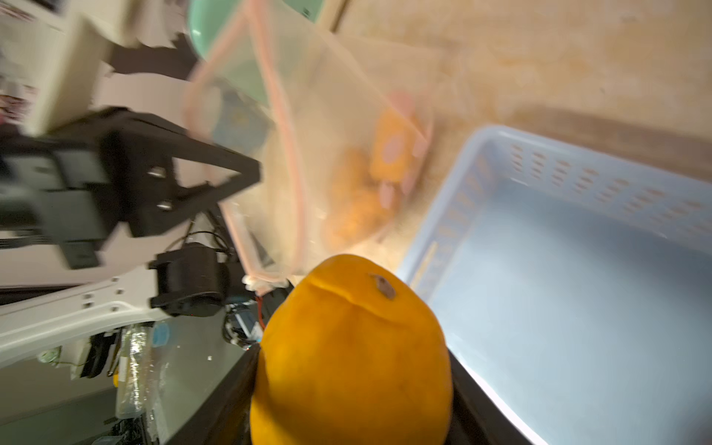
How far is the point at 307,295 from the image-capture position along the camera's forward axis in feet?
0.246

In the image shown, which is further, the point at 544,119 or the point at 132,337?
the point at 132,337

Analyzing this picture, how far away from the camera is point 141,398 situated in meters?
0.592

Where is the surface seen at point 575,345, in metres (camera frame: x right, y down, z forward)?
(0.180, 0.097, 0.196)

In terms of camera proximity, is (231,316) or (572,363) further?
(231,316)

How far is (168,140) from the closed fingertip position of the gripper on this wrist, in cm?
15.0

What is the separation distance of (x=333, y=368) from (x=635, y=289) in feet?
0.806

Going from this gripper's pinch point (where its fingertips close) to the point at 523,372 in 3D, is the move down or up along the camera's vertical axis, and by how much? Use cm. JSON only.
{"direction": "down", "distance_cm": 7.5}

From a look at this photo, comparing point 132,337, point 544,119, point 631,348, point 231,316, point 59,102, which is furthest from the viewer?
point 132,337

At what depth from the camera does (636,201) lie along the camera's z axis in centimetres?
16.6

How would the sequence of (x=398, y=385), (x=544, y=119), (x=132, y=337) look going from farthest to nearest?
(x=132, y=337) > (x=544, y=119) > (x=398, y=385)

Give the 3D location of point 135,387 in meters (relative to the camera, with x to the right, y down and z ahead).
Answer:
(-0.504, 0.385, 0.592)

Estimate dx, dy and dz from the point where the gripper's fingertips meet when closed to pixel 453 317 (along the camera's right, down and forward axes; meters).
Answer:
(0.106, 0.046, 0.154)

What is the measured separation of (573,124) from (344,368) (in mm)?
274

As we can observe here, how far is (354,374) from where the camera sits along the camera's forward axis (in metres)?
0.061

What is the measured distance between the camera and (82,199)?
12.6cm

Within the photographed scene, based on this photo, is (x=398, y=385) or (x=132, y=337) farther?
(x=132, y=337)

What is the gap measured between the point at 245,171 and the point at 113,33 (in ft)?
0.310

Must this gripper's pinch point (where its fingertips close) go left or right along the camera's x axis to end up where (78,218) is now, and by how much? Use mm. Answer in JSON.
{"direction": "left", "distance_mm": 140}

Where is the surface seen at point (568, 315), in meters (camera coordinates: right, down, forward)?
(0.178, 0.076, 0.200)

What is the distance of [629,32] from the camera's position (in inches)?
8.05

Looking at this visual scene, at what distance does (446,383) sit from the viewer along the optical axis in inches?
2.54

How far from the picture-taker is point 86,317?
293 millimetres

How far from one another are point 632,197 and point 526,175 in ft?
0.210

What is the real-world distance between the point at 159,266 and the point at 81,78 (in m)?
0.253

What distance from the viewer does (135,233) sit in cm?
16.3

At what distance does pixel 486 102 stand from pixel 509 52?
50 millimetres
